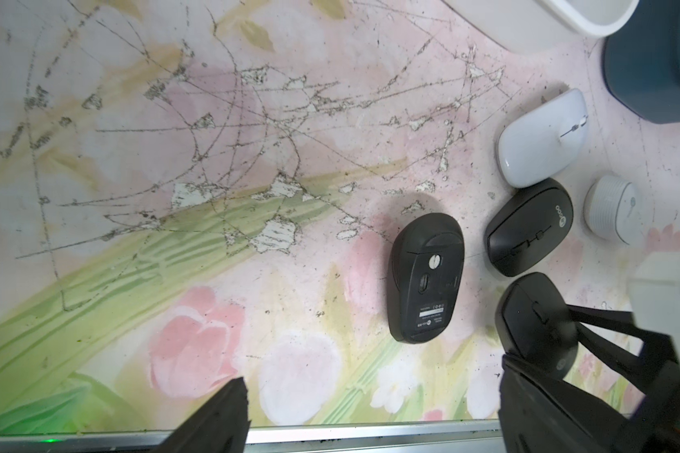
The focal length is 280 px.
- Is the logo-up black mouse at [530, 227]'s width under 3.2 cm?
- nope
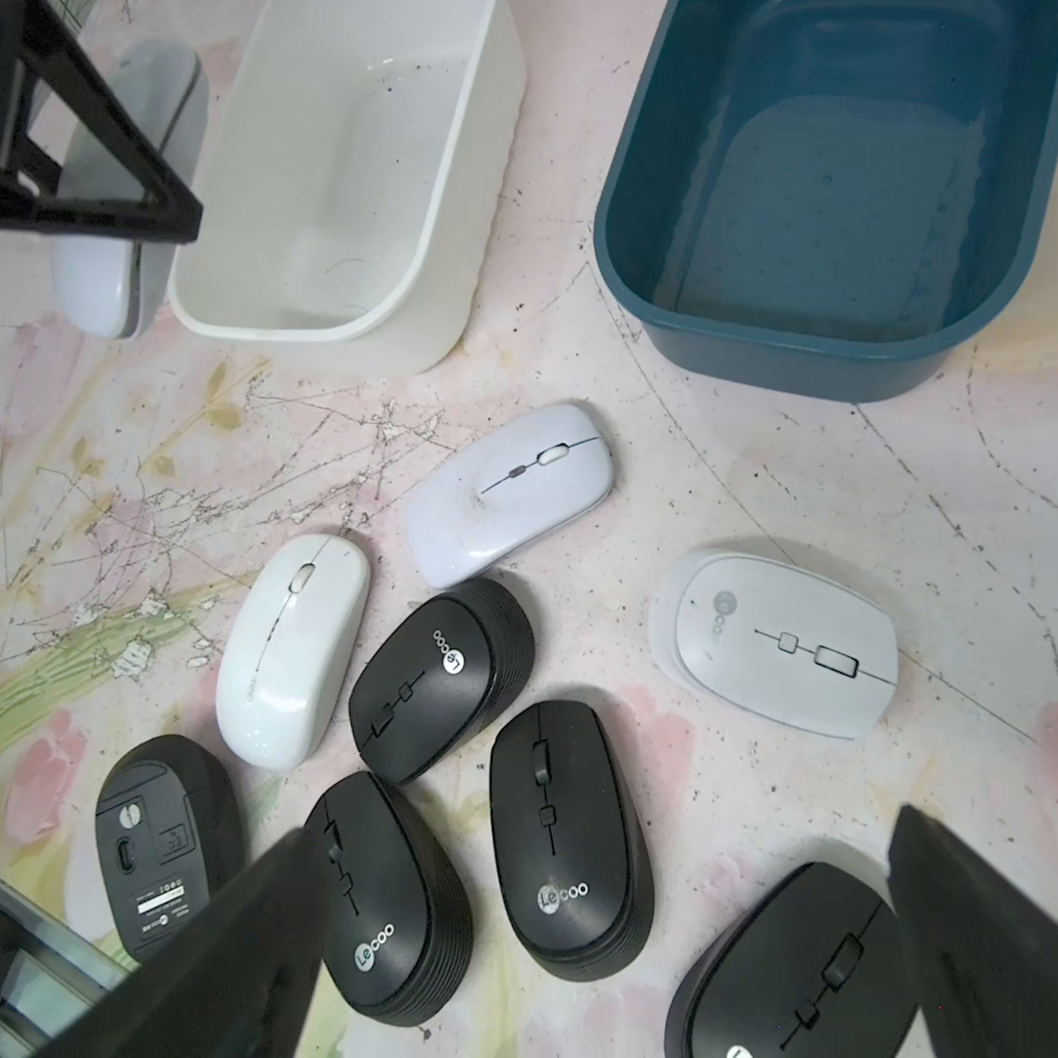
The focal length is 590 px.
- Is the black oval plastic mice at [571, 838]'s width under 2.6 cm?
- nope
